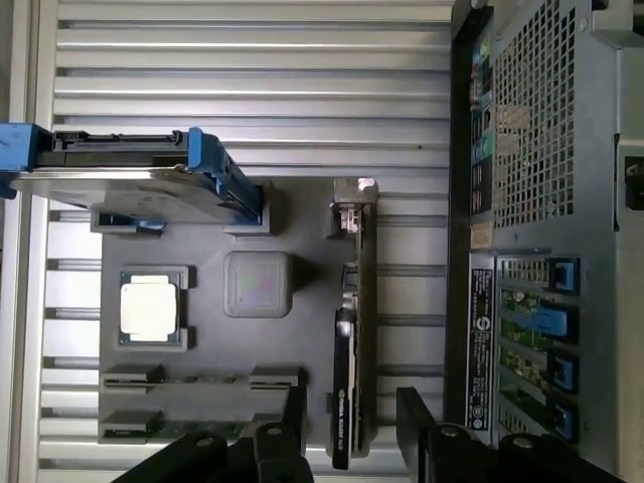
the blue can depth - not in this picture
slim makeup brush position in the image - not in the image
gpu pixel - (x=357, y=301)
